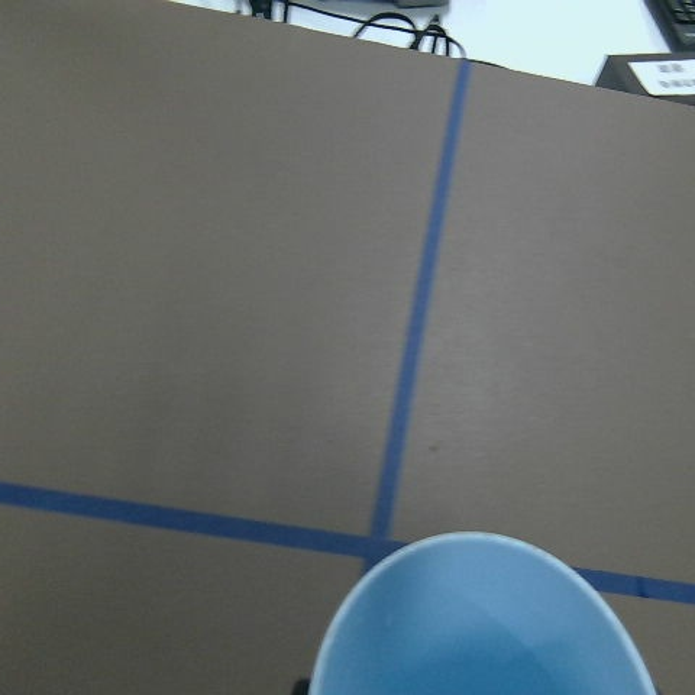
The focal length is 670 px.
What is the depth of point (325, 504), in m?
0.331
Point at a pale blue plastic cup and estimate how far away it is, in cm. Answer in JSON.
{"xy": [464, 614], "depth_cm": 17.4}
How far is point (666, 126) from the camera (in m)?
0.528
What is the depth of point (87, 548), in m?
0.305
